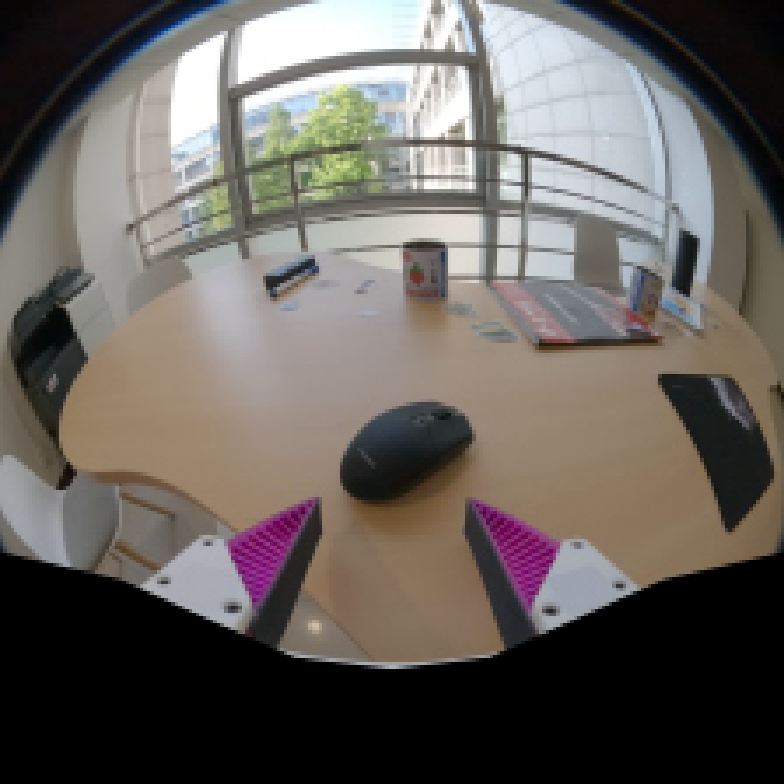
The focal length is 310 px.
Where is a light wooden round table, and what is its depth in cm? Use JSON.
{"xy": [246, 386], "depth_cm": 33.1}
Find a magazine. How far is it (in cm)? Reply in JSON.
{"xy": [561, 313], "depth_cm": 40.7}
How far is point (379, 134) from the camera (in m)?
1.22
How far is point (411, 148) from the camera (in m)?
1.28
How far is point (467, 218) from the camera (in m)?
1.55
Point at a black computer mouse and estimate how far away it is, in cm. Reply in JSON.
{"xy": [404, 446], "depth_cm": 21.2}
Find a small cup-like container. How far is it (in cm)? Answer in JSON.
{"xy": [425, 267], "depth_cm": 42.4}
